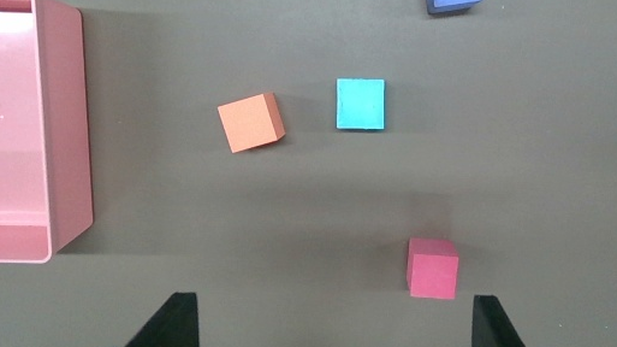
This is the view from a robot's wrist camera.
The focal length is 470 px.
Operator: From the camera's view, a person staring at the sky-blue foam cube @ column 359, row 96 hears 'look at the block @ column 251, row 121'. Which way do they turn, left or right?
Robot: left
Operator: If the image is rotated 180 degrees, which side of the sky-blue foam cube @ column 359, row 96 does the block @ column 251, row 121 end up on: right or left?
Robot: right
